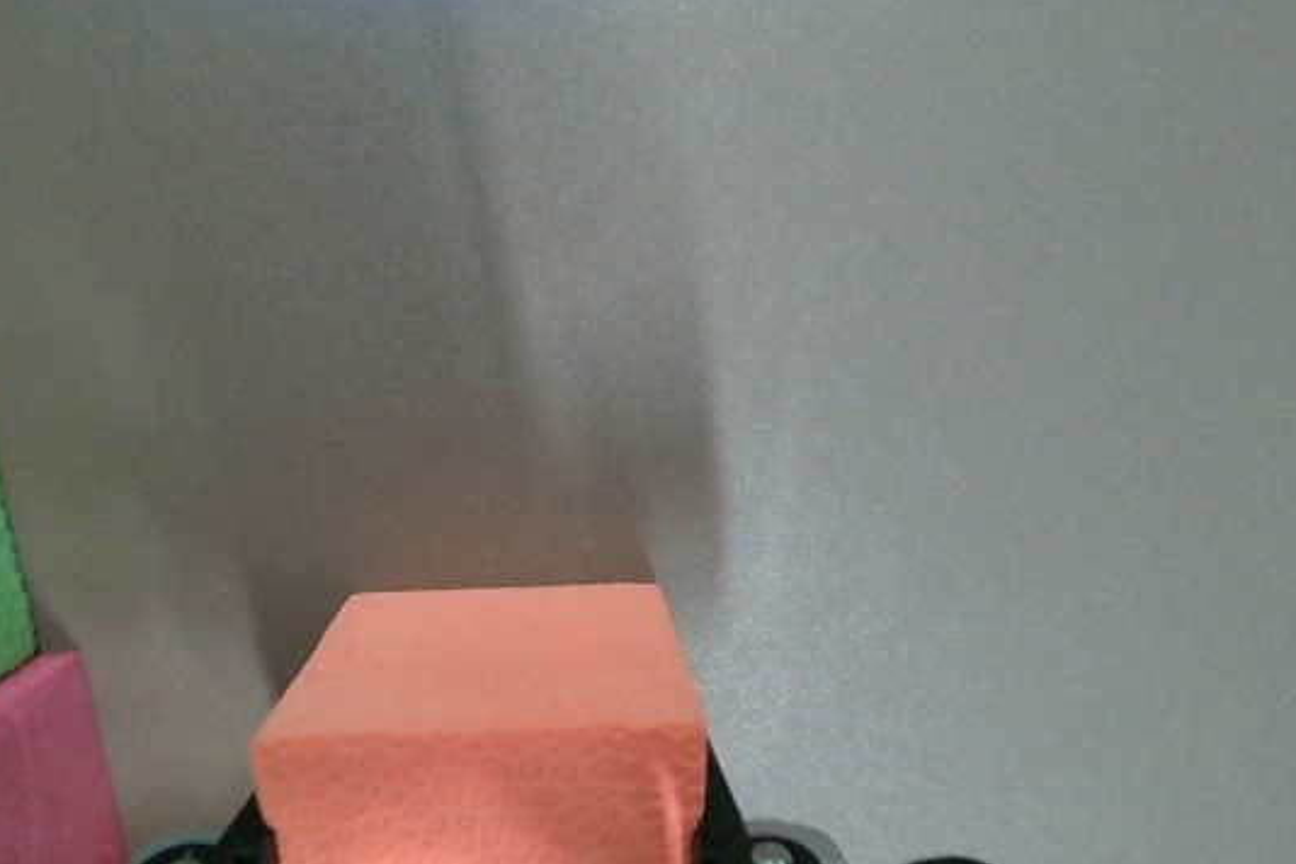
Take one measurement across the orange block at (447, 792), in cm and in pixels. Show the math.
Real size ≈ 5.7 cm
Endpoints: (258, 792), (702, 792)
Size in pixels = 702 − 258 = 444 px
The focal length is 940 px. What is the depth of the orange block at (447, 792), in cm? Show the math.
Distance from the camera = focal length × real size / size in pixels = 940 × 5.7 / 444 = 12.1 cm
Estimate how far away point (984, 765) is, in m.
0.19
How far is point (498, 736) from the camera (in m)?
0.12
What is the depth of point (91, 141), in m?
0.17
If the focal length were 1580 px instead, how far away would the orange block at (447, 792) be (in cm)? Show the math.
Distance from the camera = focal length × real size / size in pixels = 1580 × 5.7 / 444 = 20.3 cm
